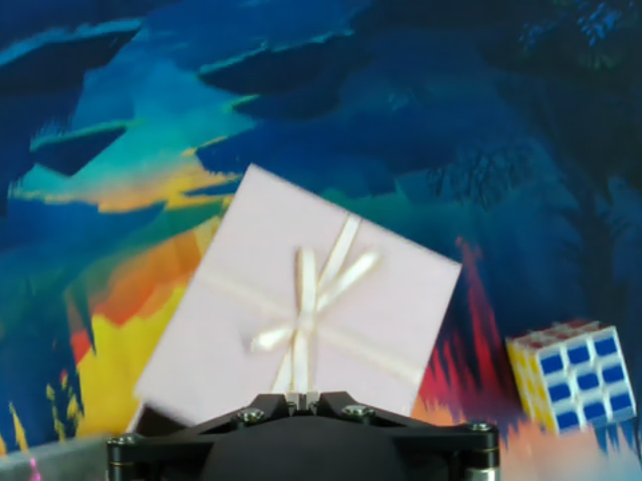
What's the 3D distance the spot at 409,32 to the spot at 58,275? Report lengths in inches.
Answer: Measured point to point, the spot at 409,32 and the spot at 58,275 are 12.1 inches apart.
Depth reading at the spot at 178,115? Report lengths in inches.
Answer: The distance from the camera to the spot at 178,115 comes out to 17.0 inches.
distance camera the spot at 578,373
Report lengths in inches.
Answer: Measured from the camera, the spot at 578,373 is 15.5 inches away.
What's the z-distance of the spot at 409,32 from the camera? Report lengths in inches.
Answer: The z-distance from the camera to the spot at 409,32 is 17.5 inches.
